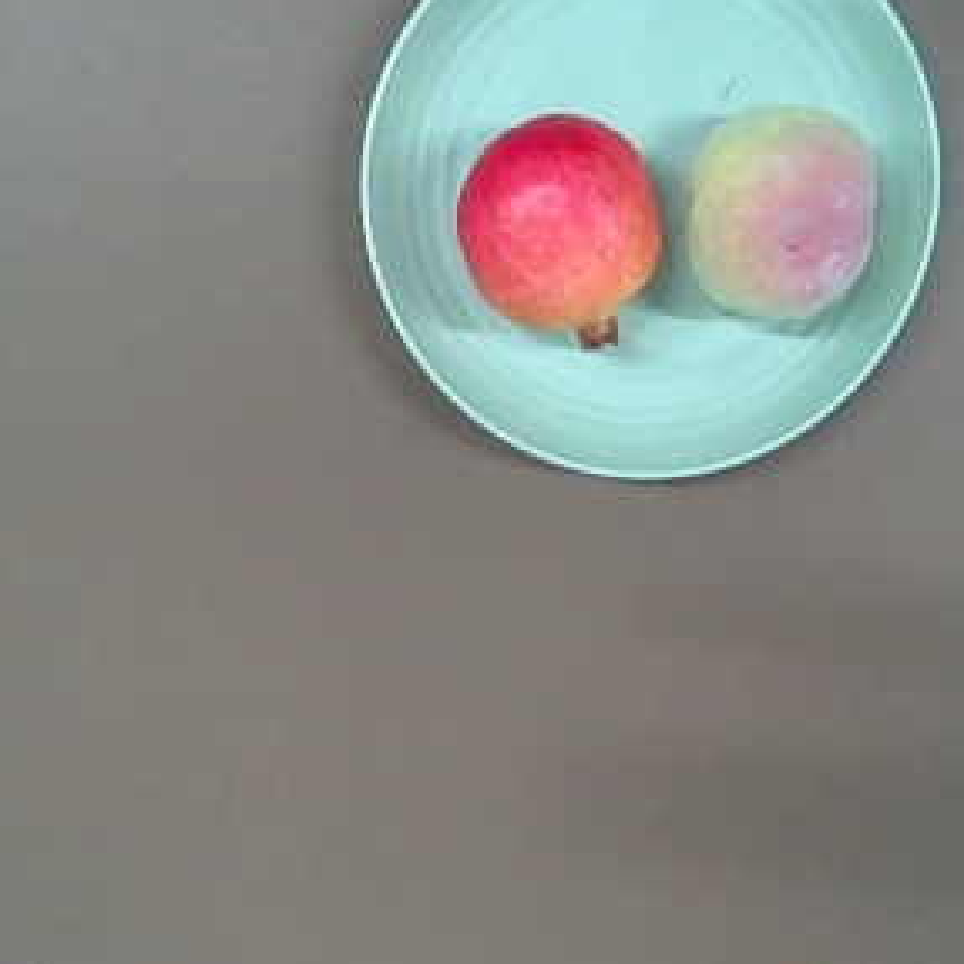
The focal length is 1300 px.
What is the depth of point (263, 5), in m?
0.51
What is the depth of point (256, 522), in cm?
55.6
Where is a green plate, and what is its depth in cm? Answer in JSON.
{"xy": [649, 8], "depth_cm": 50.8}
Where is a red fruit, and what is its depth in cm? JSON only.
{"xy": [559, 203], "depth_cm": 45.4}
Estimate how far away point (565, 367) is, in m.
0.54
